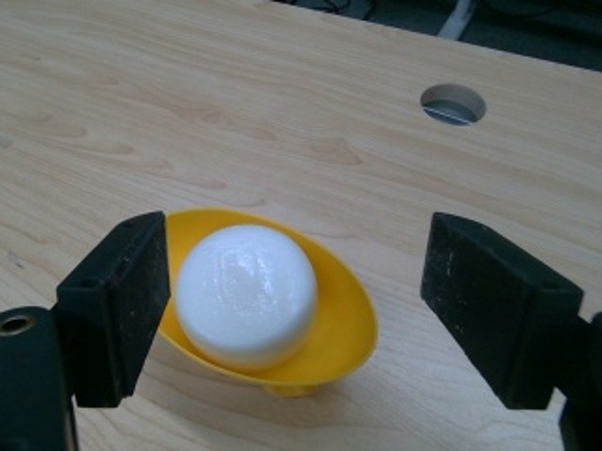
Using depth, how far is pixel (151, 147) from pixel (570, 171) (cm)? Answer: 30.4
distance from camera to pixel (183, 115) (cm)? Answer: 33.1
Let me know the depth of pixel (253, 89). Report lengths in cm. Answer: 34.9
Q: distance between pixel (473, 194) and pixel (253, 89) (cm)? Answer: 19.4
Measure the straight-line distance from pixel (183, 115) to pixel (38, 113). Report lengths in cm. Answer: 13.0
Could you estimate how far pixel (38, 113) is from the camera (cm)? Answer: 33.3
